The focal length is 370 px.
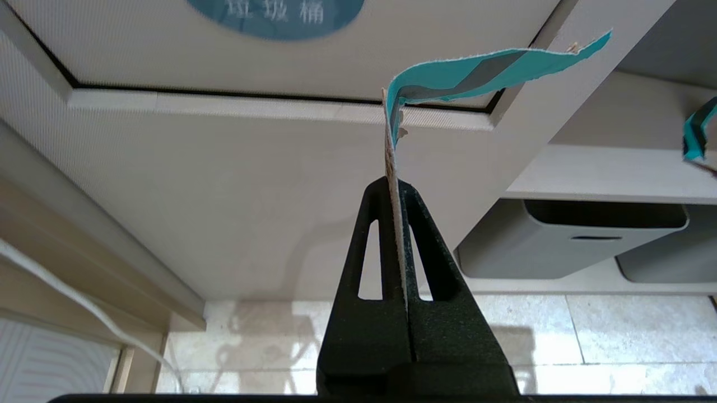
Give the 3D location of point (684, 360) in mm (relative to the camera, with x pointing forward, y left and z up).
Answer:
(779, -710, -334)

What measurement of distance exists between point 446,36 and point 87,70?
229mm

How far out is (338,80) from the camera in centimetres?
24.4

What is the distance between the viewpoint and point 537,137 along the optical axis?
11.27 inches

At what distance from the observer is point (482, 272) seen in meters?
0.733

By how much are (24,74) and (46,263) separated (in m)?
0.214

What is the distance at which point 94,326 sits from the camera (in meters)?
0.488

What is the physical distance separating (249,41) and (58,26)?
106 mm

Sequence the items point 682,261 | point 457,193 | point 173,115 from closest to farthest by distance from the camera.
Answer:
point 173,115, point 457,193, point 682,261

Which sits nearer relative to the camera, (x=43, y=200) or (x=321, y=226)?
(x=43, y=200)

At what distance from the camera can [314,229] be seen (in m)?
0.426

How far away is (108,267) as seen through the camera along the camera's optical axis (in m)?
0.394

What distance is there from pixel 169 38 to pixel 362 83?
12.0 cm

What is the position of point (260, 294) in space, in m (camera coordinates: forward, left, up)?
(0.685, 0.182, -0.166)

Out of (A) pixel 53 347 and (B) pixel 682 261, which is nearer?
(A) pixel 53 347

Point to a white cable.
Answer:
[83,305]

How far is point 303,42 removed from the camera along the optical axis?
0.216m

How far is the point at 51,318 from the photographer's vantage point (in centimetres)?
41.6
